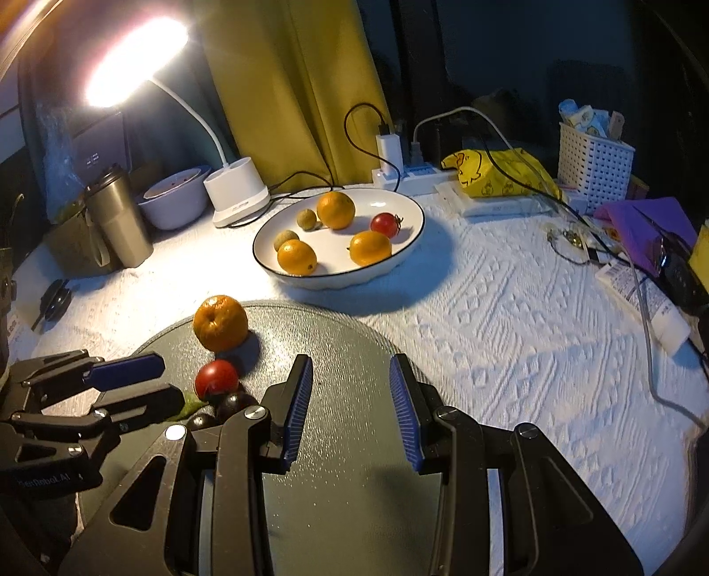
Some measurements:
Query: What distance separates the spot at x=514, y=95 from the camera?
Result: It's 14 in away.
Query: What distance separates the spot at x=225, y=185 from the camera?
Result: It's 15 in away.
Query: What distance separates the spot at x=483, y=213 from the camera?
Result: It's 11 in away.
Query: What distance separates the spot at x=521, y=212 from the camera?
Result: It's 11 in away.
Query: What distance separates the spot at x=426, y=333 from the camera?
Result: It's 7 in away.
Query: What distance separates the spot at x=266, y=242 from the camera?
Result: It's 11 in away.
